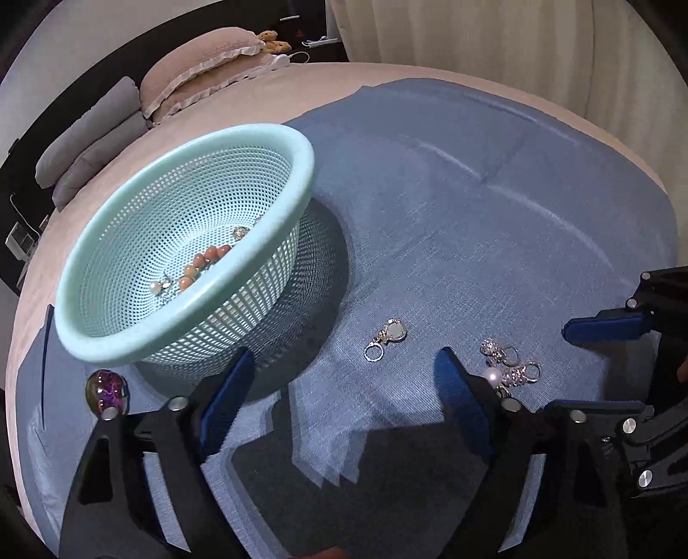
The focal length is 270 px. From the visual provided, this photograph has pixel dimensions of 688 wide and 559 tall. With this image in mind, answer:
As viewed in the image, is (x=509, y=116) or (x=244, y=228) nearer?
(x=244, y=228)

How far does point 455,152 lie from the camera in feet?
0.780

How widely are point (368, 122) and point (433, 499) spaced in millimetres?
376

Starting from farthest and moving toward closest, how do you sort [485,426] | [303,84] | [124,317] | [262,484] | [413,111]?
1. [303,84]
2. [413,111]
3. [124,317]
4. [262,484]
5. [485,426]

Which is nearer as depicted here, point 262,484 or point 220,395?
point 220,395

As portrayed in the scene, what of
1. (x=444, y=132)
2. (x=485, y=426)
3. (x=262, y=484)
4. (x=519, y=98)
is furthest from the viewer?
(x=519, y=98)

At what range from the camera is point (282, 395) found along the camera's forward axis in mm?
136

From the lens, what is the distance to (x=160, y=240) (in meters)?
0.206

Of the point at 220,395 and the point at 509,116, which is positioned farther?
the point at 509,116

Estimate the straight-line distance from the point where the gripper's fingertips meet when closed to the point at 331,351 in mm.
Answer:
19

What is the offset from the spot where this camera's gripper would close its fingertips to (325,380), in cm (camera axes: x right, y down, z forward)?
(-1.0, 2.0, 0.7)

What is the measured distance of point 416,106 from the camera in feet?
1.025

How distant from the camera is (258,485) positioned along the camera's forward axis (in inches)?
4.18

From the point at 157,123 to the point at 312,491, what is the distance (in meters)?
1.365

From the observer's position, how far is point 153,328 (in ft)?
0.251

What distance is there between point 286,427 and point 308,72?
0.902 meters

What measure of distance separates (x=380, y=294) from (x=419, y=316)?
0.029 meters

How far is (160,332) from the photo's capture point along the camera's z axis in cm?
7.7

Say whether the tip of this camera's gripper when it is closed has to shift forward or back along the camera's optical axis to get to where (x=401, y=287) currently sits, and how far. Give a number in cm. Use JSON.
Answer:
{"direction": "forward", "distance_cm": 3.4}

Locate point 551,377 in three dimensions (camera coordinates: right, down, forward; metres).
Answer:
(0.120, 0.055, 0.109)

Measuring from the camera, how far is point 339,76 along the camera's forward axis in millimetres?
528

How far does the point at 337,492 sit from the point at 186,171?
0.271 meters

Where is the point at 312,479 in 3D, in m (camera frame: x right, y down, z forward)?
(-0.016, 0.101, 0.107)

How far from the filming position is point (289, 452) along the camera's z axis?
117mm

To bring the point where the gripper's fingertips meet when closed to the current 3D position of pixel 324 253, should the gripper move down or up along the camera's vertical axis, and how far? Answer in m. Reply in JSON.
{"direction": "up", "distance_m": 0.054}

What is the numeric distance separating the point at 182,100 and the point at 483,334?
136.9 centimetres

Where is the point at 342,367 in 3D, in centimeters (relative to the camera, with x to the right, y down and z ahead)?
(-0.1, 4.8, 14.1)
